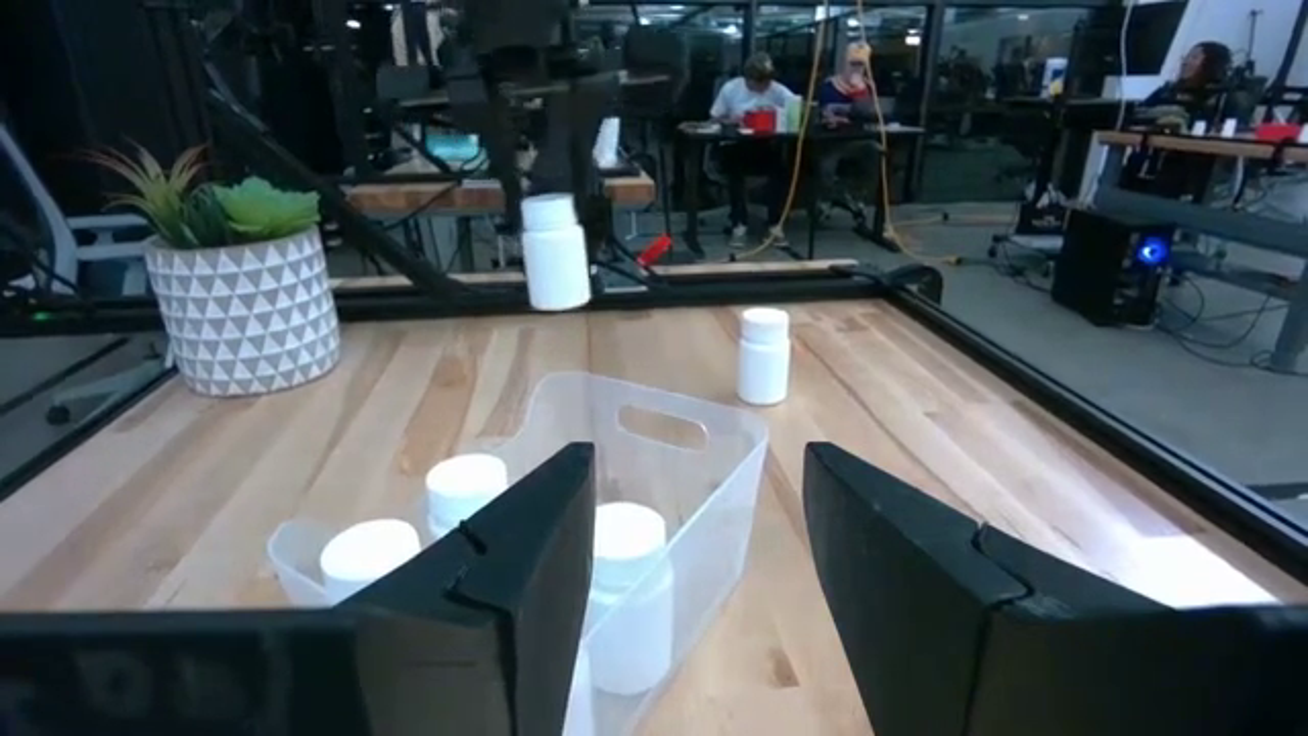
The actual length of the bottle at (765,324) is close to 7.5 cm.
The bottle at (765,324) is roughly 4.0 cm across.
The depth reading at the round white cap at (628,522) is 26.7 cm.
